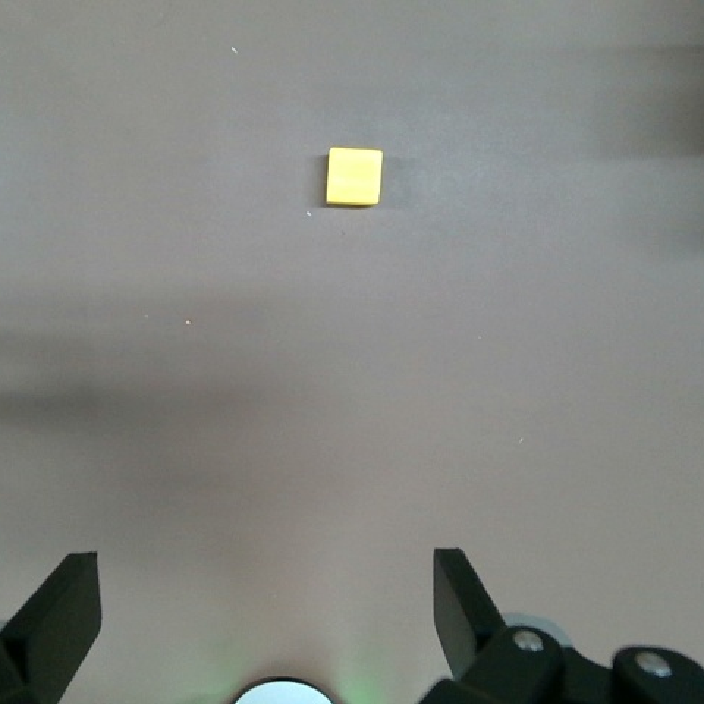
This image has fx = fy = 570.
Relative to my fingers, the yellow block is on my right.
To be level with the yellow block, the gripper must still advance 39 cm.
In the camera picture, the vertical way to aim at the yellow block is up.
